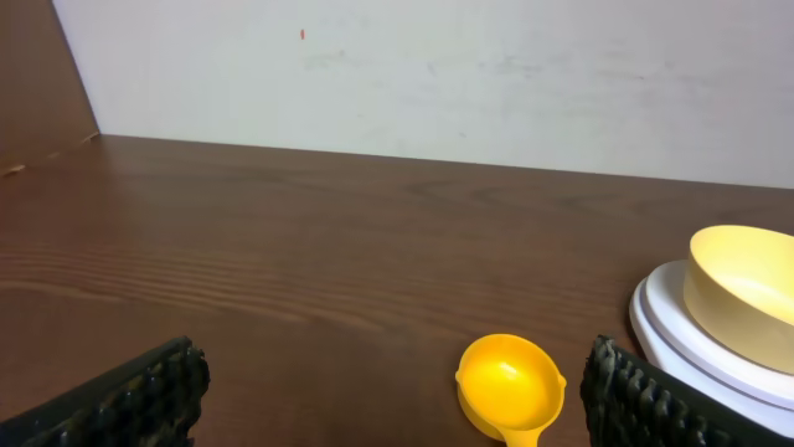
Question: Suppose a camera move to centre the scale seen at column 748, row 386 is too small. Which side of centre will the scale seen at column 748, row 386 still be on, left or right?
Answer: Right.

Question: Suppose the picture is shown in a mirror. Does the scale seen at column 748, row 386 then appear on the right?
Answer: No.

